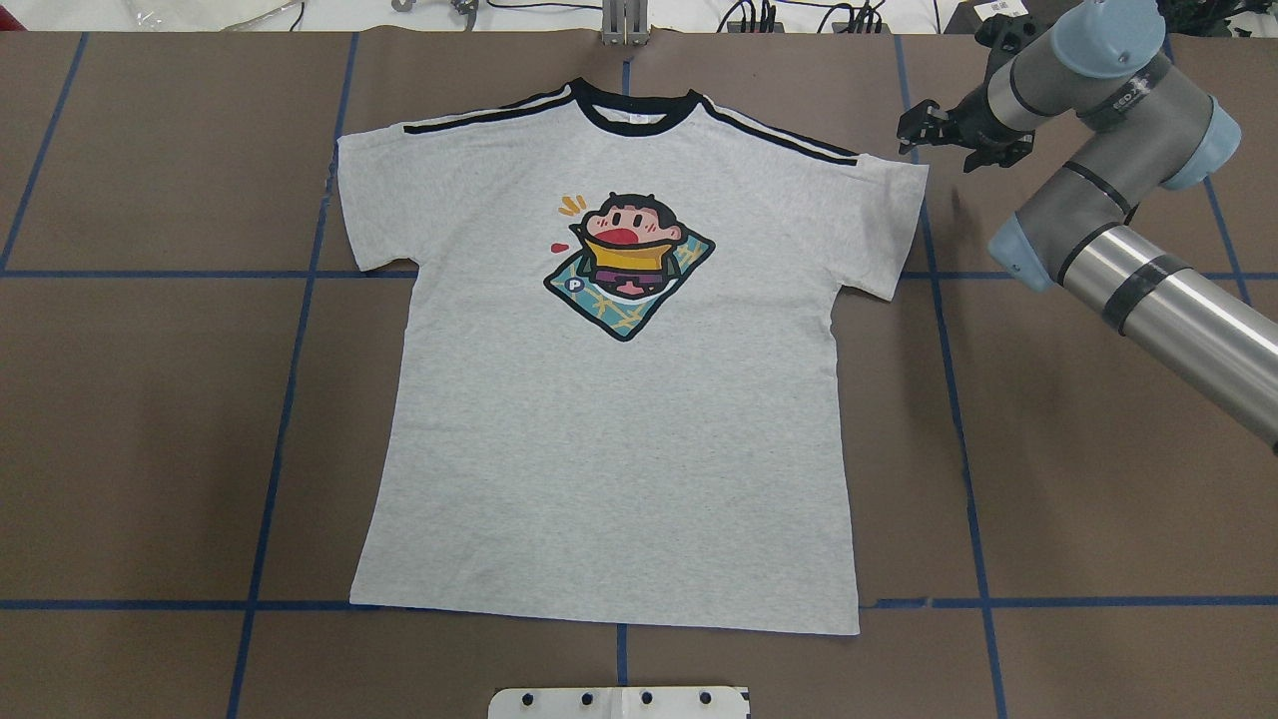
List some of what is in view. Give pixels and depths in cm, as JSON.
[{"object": "aluminium frame post", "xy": [625, 22], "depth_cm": 99.2}]
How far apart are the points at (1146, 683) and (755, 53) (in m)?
0.92
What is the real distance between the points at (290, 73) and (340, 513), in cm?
65.5
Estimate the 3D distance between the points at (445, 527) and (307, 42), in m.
0.75
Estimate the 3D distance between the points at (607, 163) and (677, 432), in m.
0.39
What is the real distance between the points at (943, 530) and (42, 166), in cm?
124.1
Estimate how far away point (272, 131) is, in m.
0.98
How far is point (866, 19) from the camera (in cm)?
111.3
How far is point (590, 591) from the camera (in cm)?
75.9
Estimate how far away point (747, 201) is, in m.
0.94
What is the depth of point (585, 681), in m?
0.73
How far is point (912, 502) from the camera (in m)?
0.80
